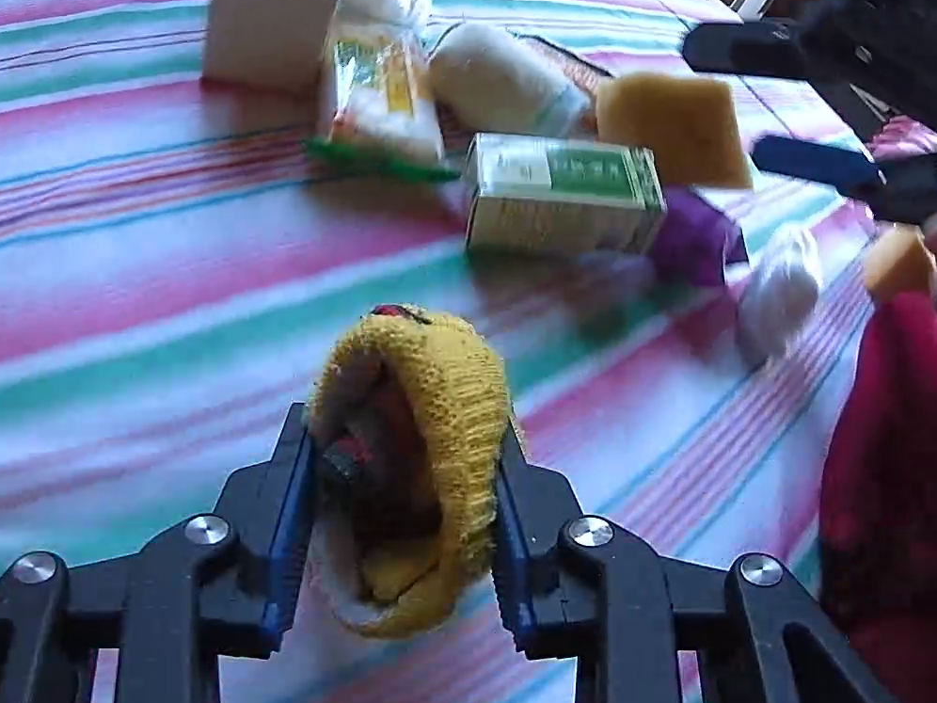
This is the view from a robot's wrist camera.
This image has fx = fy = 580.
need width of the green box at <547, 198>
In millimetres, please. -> approx. 42 mm
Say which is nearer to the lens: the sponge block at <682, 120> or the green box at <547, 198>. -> the green box
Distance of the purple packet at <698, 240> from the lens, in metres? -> approx. 0.214 m
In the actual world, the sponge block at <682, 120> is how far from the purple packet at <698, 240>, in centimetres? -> approx. 5.4 cm
